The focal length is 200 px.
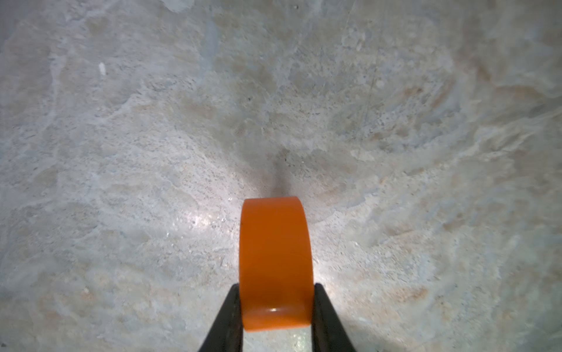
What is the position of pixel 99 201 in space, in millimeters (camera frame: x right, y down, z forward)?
(-136, 15, 151)

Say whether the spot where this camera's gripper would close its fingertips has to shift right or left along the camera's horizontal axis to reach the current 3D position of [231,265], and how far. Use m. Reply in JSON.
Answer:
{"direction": "left", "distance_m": 0.038}

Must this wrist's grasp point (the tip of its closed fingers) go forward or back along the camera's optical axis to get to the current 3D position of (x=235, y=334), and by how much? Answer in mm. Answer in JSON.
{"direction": "back", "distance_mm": 23}

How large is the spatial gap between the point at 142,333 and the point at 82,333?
2.18 inches

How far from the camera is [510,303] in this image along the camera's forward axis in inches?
6.48

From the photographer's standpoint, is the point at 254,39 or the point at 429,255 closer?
the point at 254,39

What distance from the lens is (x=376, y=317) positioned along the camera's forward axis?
0.170m

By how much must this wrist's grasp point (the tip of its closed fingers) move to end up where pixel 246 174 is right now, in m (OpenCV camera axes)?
(-0.023, -0.054, 0.049)

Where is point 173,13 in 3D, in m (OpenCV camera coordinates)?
(-0.065, -0.097, 0.123)

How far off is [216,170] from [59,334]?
0.208m

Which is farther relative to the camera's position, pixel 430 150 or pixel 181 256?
pixel 181 256

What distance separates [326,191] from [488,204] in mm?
121

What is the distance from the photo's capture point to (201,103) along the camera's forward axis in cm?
13.4

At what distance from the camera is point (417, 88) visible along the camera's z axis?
130mm

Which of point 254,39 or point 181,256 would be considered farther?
point 181,256

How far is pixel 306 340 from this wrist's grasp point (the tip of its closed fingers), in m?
0.119

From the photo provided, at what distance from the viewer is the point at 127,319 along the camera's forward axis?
17.4 centimetres

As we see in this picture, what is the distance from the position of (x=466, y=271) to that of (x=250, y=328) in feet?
0.594

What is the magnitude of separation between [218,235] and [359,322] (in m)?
0.140

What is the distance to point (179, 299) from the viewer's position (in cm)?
16.9

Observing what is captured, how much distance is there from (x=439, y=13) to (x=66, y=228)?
300 mm

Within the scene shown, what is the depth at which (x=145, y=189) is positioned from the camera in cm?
14.8

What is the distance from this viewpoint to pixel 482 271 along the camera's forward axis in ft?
0.520

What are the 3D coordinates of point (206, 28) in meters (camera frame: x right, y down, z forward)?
(-0.045, -0.090, 0.125)

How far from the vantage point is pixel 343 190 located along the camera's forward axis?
5.75 inches
